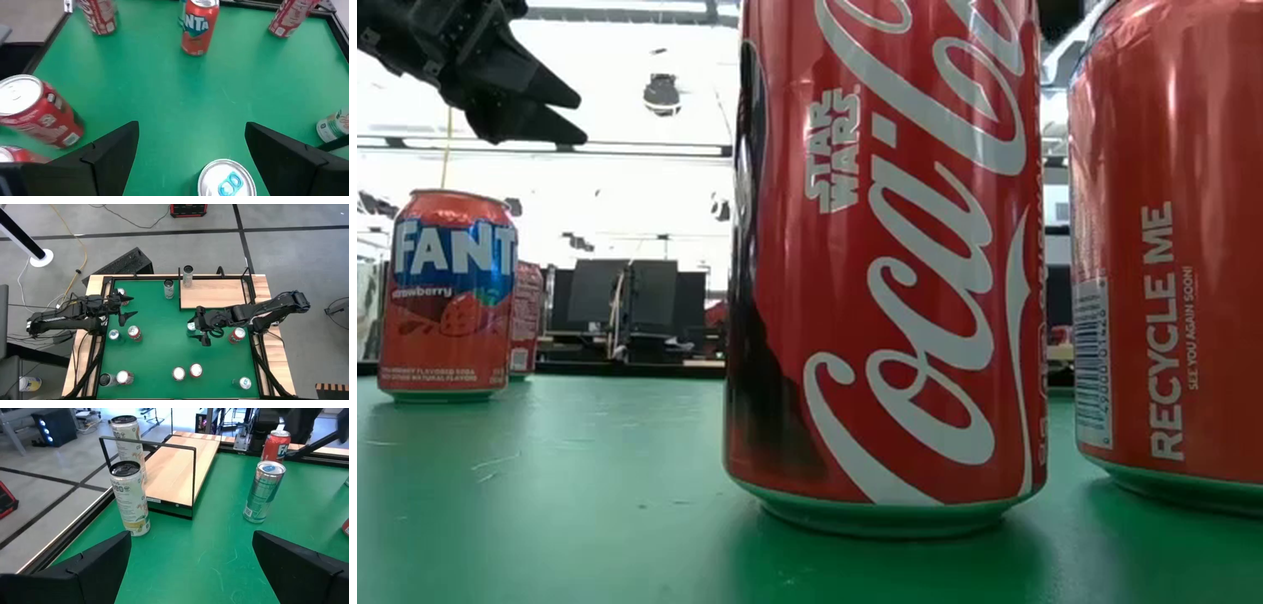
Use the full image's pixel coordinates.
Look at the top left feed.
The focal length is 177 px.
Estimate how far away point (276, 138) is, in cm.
8.0
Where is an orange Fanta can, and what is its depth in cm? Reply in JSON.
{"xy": [197, 24], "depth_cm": 33.6}
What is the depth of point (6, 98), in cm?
19.5
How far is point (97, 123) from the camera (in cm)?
31.0
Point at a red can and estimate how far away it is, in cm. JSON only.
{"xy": [40, 111], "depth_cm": 20.2}
